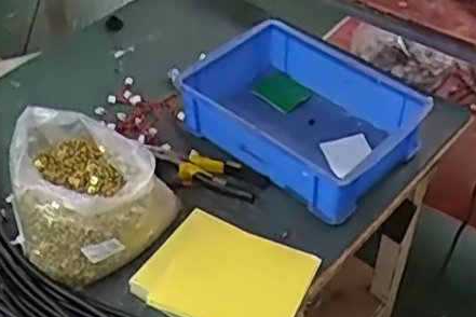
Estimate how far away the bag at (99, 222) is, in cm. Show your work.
Edge pixels: (81, 112), (81, 288)
Real size ≈ 19.8 cm
Apparent size = 288 - 112 = 176 px
Focal length ≈ 660 px
Distance from the camera = focal length * real size / apparent size = 660 * 19.8 / 176 = 74.2 cm
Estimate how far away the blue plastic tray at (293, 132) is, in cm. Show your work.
Edge pixels: (211, 51), (389, 171)
Real size ≈ 29.8 cm
Apparent size = sqrt((389 - 211)^2 + (171 - 51)^2) = 215 px
Distance from the camera = focal length * real size / apparent size = 660 * 29.8 / 215 = 91.5 cm
